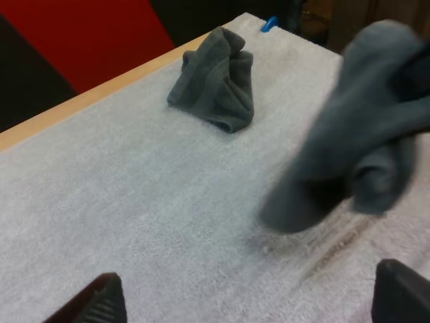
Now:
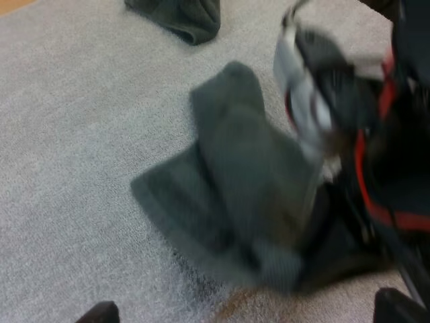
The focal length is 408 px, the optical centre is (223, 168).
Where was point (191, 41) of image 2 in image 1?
[228, 130]
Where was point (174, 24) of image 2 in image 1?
[212, 116]
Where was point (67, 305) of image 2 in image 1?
out of view
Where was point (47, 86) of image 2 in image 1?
[101, 183]
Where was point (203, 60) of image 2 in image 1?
[241, 146]
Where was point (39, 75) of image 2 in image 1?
[94, 173]
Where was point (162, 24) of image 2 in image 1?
[201, 117]
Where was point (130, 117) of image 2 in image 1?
[176, 206]
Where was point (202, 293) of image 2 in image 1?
out of view
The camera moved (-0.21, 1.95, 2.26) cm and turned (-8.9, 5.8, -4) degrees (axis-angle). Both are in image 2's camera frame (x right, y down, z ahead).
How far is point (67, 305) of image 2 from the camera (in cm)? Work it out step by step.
Same point in image 1: out of view, so can't triangulate
Estimated depth ≈ 33.1 cm
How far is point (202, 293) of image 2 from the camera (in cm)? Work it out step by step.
Same point in image 1: out of view, so can't triangulate
Estimated depth ≈ 34.4 cm
